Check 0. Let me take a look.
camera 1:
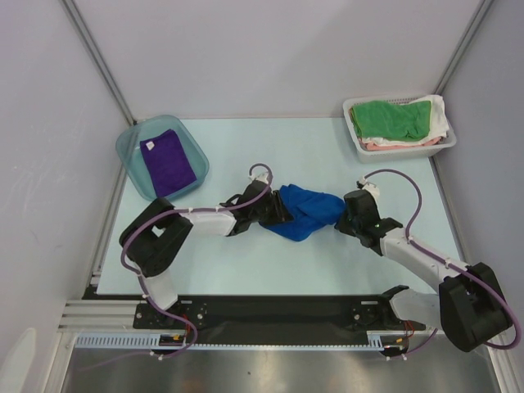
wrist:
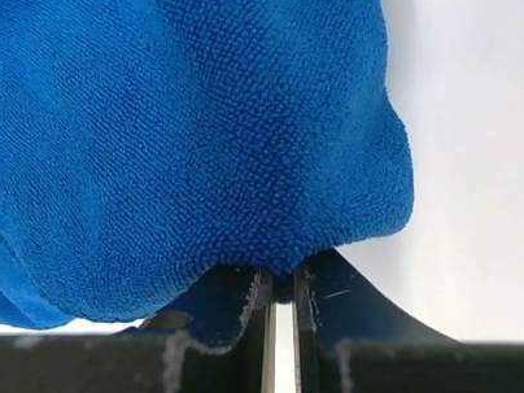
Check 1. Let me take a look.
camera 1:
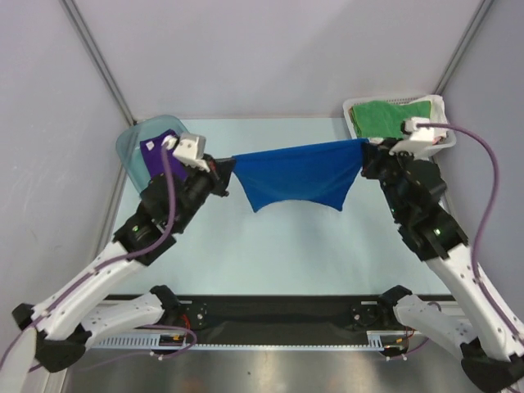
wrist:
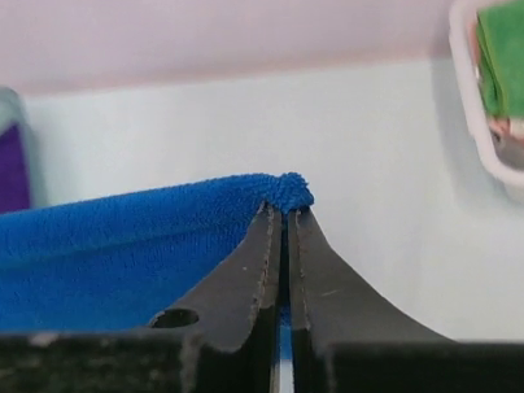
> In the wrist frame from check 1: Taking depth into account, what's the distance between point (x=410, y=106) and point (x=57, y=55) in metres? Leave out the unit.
0.486
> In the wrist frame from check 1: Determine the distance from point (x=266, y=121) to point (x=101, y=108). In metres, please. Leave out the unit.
0.269
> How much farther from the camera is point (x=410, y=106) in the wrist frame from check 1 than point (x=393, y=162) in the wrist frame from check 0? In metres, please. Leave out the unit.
0.498
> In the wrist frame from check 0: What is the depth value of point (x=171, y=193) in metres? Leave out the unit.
0.143
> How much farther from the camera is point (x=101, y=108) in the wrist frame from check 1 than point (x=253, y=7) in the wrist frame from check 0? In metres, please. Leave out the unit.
0.666
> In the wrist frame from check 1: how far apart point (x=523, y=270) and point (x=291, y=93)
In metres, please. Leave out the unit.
0.367
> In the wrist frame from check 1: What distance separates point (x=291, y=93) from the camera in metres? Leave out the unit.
0.702
